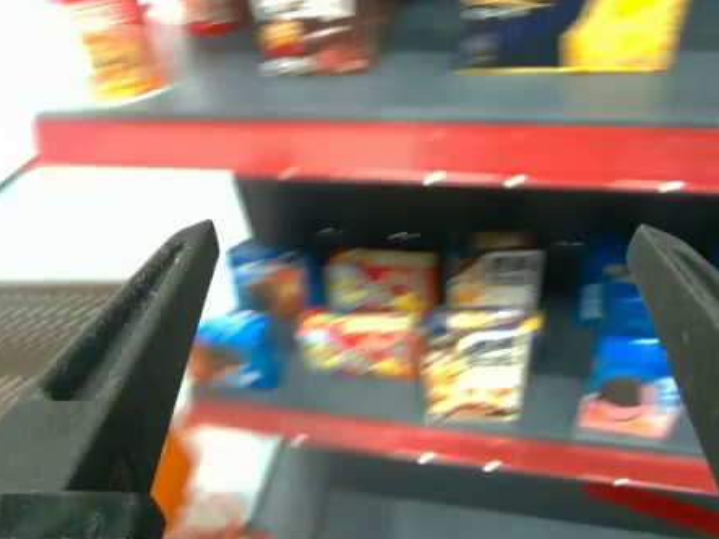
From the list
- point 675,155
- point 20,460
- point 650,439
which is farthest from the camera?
point 650,439

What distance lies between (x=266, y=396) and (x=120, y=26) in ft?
1.540

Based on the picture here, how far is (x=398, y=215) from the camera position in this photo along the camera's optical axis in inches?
28.76

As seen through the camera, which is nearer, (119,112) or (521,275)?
(119,112)

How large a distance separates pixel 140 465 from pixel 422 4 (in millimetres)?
571

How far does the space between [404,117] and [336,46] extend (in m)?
0.100

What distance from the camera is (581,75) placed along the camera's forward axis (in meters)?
0.406

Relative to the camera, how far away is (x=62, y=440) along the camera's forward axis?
0.075 meters

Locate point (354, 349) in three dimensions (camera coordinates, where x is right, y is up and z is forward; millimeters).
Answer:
(-4, -102, 679)

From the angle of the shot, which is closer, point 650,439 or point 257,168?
point 257,168

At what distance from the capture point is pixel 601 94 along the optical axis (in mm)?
377

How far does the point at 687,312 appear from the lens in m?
0.100

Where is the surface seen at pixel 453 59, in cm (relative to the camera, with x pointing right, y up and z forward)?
(8.2, 18.0, 44.8)

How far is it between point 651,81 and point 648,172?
0.277ft

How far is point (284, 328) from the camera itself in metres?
0.765

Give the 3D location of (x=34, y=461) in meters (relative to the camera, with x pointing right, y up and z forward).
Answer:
(-0.044, -0.026, 0.073)

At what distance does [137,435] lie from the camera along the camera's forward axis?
3.54 inches

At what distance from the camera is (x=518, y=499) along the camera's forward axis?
94.3 cm

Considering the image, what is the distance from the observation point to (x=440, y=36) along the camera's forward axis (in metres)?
0.487

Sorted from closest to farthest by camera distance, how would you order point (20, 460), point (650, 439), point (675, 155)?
point (20, 460), point (675, 155), point (650, 439)

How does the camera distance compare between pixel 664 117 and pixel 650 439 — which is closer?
pixel 664 117

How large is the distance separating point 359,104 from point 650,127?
205 millimetres

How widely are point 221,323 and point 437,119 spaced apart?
41.4 centimetres
